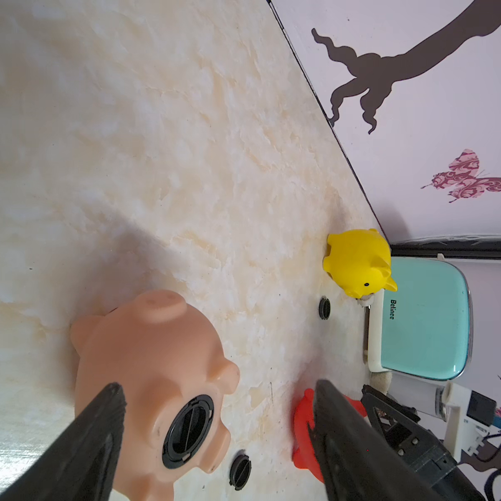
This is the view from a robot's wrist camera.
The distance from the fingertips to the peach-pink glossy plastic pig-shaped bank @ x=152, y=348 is 81 millimetres.
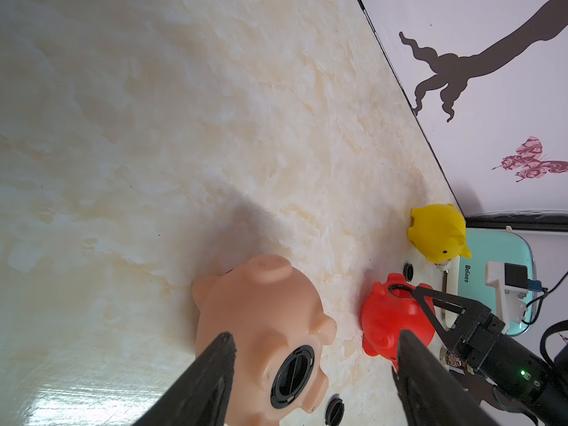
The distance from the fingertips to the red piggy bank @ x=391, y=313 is 303 millimetres.
